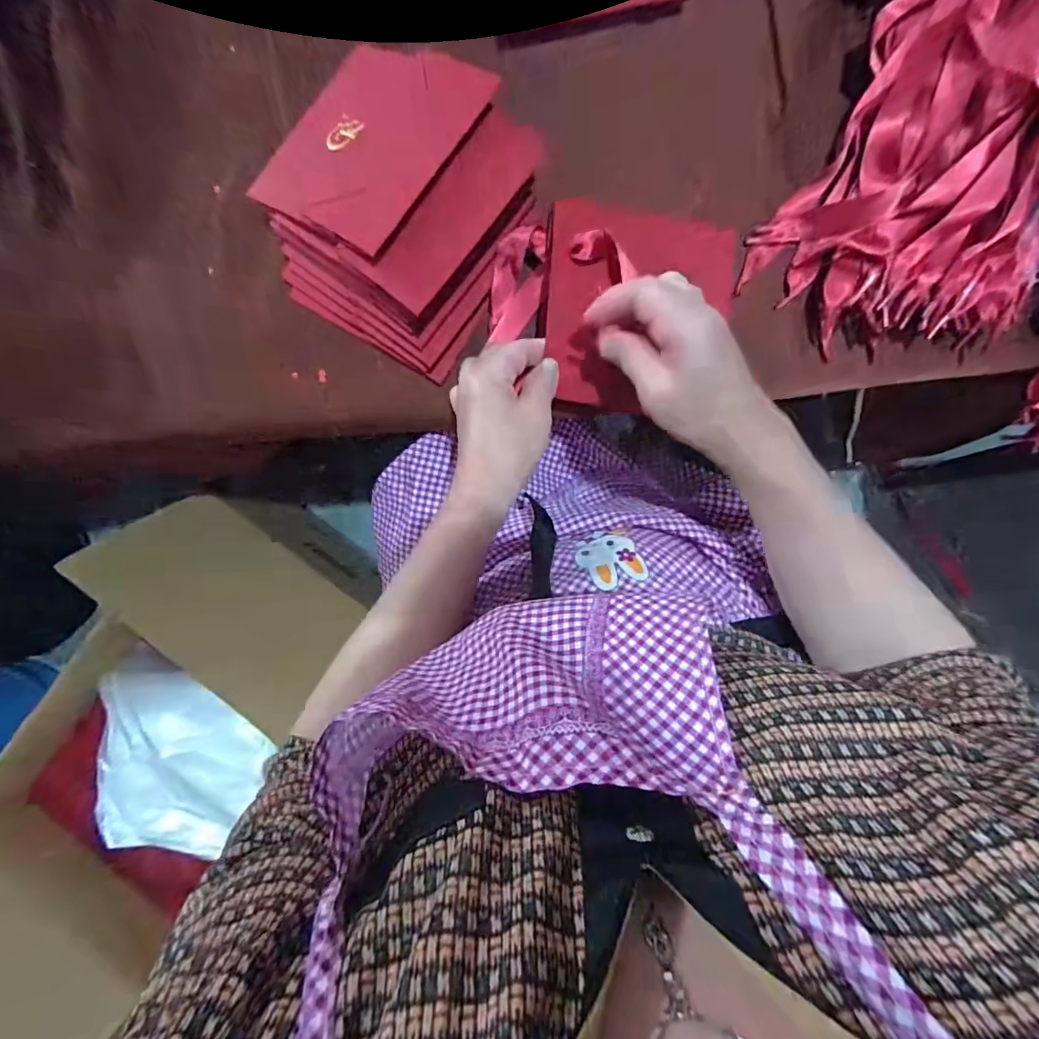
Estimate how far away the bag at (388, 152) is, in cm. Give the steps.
Endpoints: (438, 53), (309, 226)
Actual size ≈ 14.5 cm
Apparent size = sqrt((438 - 309)^2 + (226 - 53)^2) = 216 px
Focal length ≈ 490 px
Distance from the camera = focal length * actual size / apparent size = 490 * 14.5 / 216 = 32.9 cm
